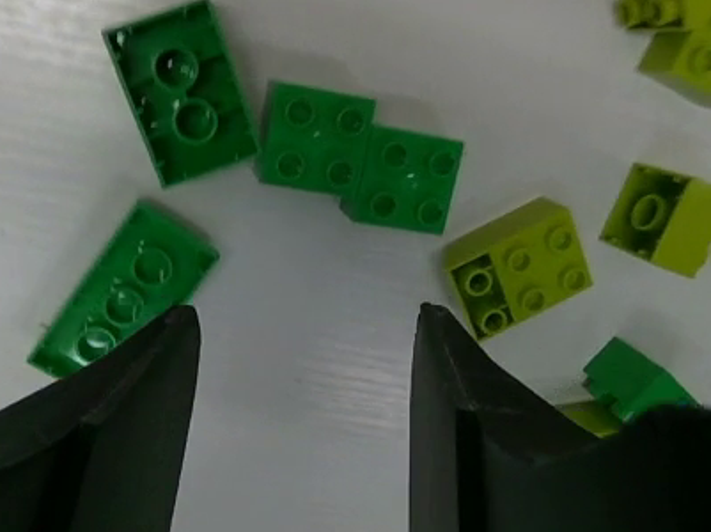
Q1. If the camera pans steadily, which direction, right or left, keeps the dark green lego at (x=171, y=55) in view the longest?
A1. left

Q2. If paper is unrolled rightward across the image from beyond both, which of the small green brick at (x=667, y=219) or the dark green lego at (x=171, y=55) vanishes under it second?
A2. the small green brick

